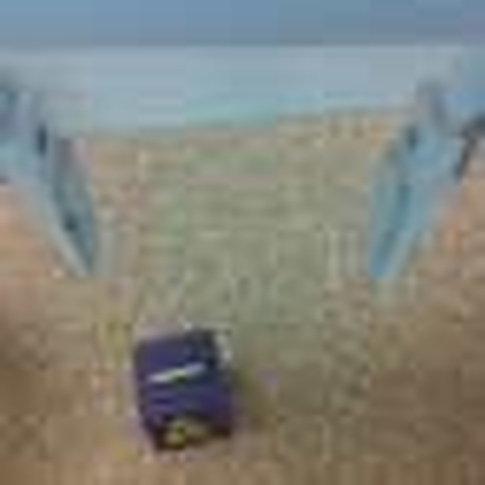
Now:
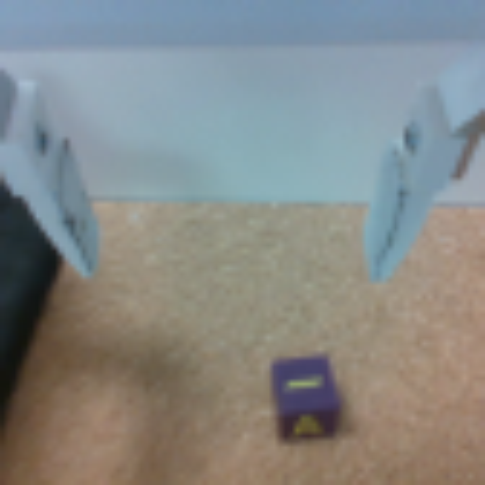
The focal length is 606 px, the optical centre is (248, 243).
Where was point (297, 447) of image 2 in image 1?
[181, 455]
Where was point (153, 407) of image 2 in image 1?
out of view
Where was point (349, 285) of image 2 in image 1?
[260, 229]
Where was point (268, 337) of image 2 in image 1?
[150, 307]
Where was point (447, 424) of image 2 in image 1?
[384, 407]
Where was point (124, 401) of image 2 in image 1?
out of view
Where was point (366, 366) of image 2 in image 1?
[278, 335]
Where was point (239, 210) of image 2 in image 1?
[123, 142]
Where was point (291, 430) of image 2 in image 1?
[165, 437]
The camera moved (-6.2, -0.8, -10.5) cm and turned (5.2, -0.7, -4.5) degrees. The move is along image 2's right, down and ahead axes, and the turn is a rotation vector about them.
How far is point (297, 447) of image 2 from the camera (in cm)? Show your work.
In image 1: (181, 455)
Lens distortion: small
With the camera's turn undone = (181, 455) rotated by (-5.2, 0.7, 4.5) degrees = (167, 513)
Disparity in x = 167 - 297 = -130 px
Pixels from centre = 167 - 248 = -81 px
Depth = (focal length × move right - pixels from centre × move ahead) / disparity = (606 × (-6.2) - (-81) × (-10.5)) / (-130) = (-3757.2 - 850.5) / (-130) = -4607.7 / (-130) = 35.4 cm
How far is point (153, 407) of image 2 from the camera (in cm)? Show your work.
In image 1: out of view, so can't triangulate
Depth ≈ 37.4 cm
